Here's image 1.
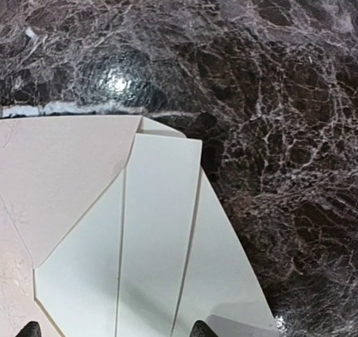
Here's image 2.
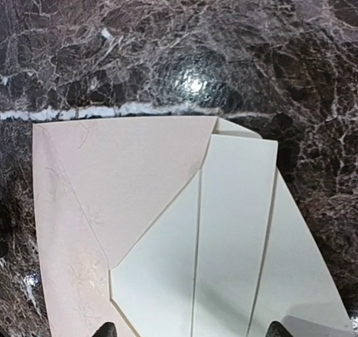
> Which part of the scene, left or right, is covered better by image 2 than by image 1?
left
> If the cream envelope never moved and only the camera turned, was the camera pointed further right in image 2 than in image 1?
no
